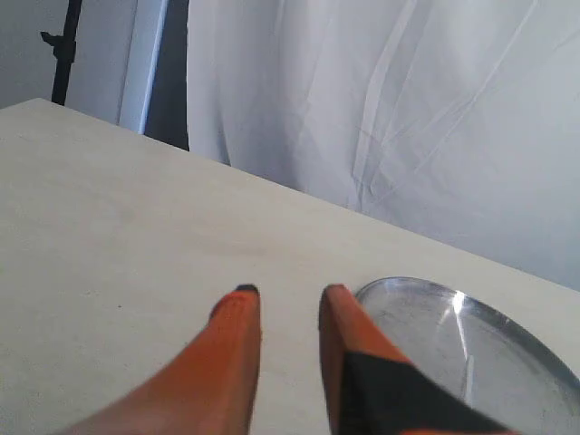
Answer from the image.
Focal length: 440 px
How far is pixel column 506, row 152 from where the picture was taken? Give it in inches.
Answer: It's roughly 28.7in from the lens.
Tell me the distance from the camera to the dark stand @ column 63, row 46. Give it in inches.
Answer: About 30.4in from the camera.
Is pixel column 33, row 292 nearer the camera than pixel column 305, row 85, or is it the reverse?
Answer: Pixel column 33, row 292 is closest.
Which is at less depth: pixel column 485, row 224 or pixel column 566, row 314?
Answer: Going with pixel column 566, row 314.
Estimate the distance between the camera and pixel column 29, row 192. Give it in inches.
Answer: I'd say 18.6in.
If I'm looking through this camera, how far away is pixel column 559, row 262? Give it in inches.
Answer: Approximately 31.0in.
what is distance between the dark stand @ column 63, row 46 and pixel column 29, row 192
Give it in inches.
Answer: Close to 16.0in.
